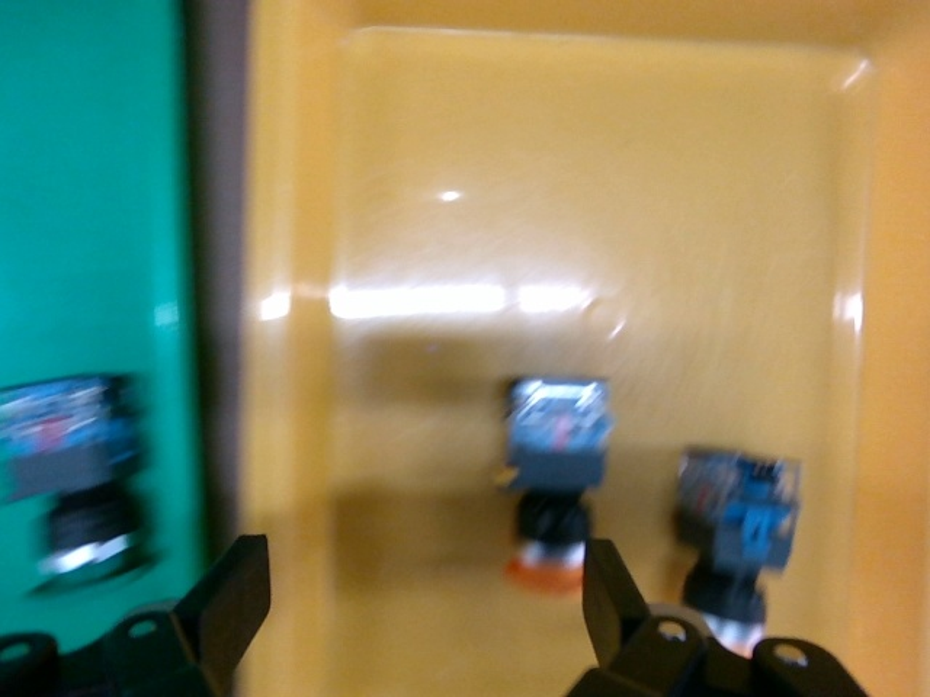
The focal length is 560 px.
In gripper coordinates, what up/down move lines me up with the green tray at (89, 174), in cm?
The gripper's vertical error to the green tray at (89, 174), expressed in its own frame, is 12.1 cm up.
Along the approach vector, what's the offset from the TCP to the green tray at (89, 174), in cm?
7.0 cm.
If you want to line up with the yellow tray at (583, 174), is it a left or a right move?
Right.
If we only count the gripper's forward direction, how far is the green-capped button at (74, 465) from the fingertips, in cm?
About 3.2 cm along the axis.
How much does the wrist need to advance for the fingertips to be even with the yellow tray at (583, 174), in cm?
Approx. 7.5 cm.
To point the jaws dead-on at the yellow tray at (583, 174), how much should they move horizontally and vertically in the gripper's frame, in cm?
Shift 5.7 cm to the right and 12.2 cm up.
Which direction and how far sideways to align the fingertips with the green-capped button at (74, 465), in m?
From here, 0.125 m to the left.
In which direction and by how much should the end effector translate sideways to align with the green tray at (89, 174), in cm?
Best guess: 13.7 cm to the left.
